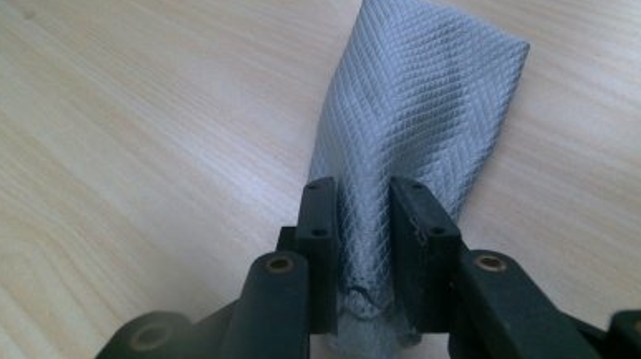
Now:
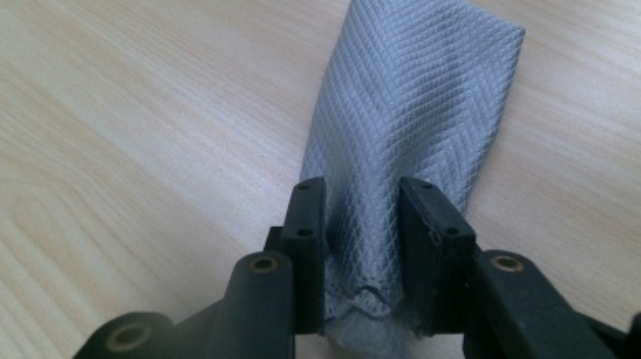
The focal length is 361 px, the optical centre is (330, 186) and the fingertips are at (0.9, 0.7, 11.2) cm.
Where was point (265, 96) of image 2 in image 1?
[252, 140]
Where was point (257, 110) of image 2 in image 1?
[244, 154]
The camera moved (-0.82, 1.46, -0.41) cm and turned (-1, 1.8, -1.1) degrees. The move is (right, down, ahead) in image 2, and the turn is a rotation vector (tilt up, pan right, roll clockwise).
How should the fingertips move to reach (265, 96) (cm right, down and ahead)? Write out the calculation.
Match in image 1: (252, 140)
Lens distortion: small
Without the rotation = (252, 140) rotated by (1, -1.8, 1.1) degrees = (241, 132)
Parallax in y = 132 - 96 = 36 px
Pixels from centre = 132 - 186 = -54 px
Depth = (focal length × move down - pixels from centre × move ahead) / parallax = (361 × 1.46 - (-54) × (-0.41)) / 36 = (527.06 - 22.14) / 36 = 504.92 / 36 = 14.0 cm
Right of the camera = (x - centre x) × depth / focal length = (265 - 330) × 14.0 / 361 = -2.5 cm
Down from the camera = (y - centre y) × depth / focal length = (96 - 186) × 14.0 / 361 = -3.5 cm
From the fingertips = (right, down, depth) - fingertips = (-2.5, -3.5, 14.0) - (0.9, 0.7, 11.2) = (-3.4, -4.2, 2.8) cm
If I closed now, would that point be between the fingertips? no
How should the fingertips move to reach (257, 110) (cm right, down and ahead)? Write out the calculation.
Match in image 1: (244, 154)
Lens distortion: small
Without the rotation = (244, 154) rotated by (1, -1.8, 1.1) degrees = (232, 146)
Parallax in y = 146 - 110 = 36 px
Pixels from centre = 146 - 186 = -40 px
Depth = (focal length × move down - pixels from centre × move ahead) / parallax = (361 × 1.46 - (-40) × (-0.41)) / 36 = (527.06 - 16.4) / 36 = 510.66 / 36 = 14.2 cm
Right of the camera = (x - centre x) × depth / focal length = (257 - 330) × 14.2 / 361 = -2.9 cm
Down from the camera = (y - centre y) × depth / focal length = (110 - 186) × 14.2 / 361 = -3.0 cm
From the fingertips = (right, down, depth) - fingertips = (-2.9, -3.0, 14.2) - (0.9, 0.7, 11.2) = (-3.8, -3.7, 3.0) cm
If I closed now, would that point be between the fingertips? no
